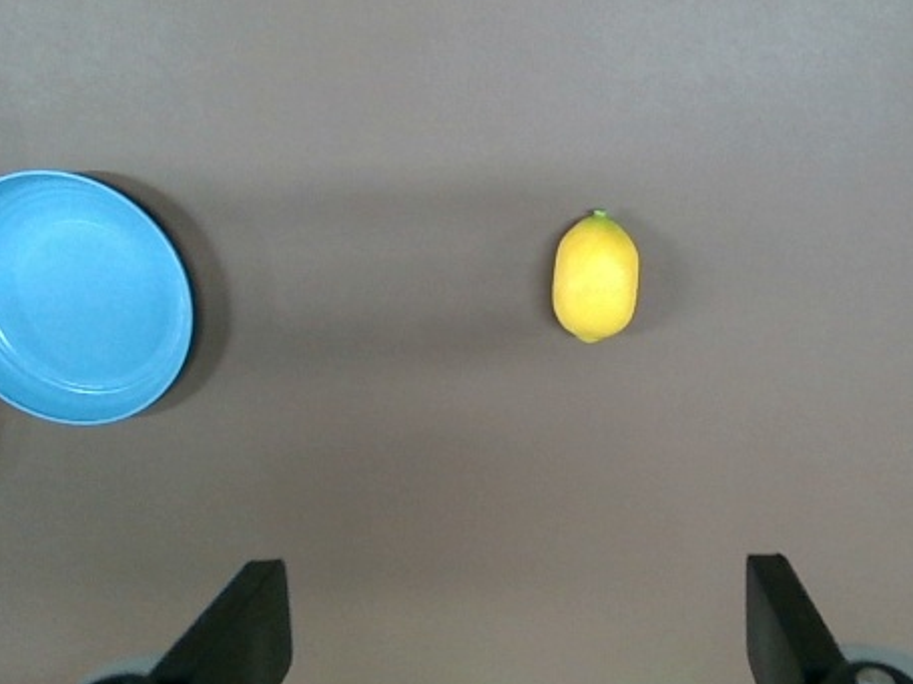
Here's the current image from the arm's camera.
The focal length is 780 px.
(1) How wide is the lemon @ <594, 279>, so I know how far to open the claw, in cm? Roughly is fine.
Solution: 6
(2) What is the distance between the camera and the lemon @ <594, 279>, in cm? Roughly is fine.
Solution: 52
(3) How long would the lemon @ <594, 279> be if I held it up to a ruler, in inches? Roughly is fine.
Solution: 4
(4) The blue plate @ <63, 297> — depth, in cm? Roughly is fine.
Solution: 60
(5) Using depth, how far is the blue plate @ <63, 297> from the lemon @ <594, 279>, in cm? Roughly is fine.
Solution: 42
